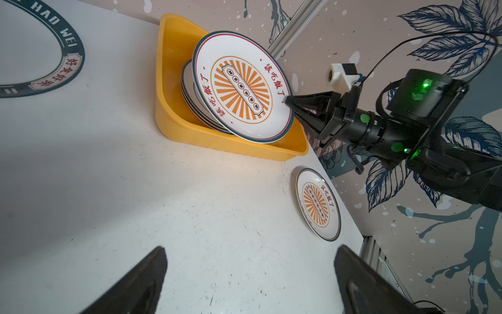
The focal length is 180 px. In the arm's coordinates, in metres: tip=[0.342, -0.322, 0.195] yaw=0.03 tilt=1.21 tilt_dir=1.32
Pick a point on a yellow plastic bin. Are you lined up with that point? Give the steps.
Yellow plastic bin: pixel (180, 35)
Spot straight below the gripper: (156, 279)
Offset right in the image ≈ -0.084 m (as if seen from straight overhead; perspective puts the point's pixel right of the landing spot)
Offset up in the image ≈ 0.377 m
Image right, in the arm's axes = (cos(yaw), sin(yaw)) = (cos(0.03), sin(0.03)) = (1.000, 0.030)
Image up, in the arm's axes = (-sin(yaw), cos(yaw)) = (-0.030, 1.000)
Move = offset right · image right + offset up · image up = -0.084 · (1.000, 0.030) + 0.377 · (-0.030, 1.000) = (-0.095, 0.374) m
Target = tip + move = (0.342, -0.322) + (-0.095, 0.374) = (0.247, 0.052) m
Length of the move = √((-0.095)² + 0.374²) = 0.386 m
Lined up (within 0.02 m)? 0.386 ≥ 0.02, so no
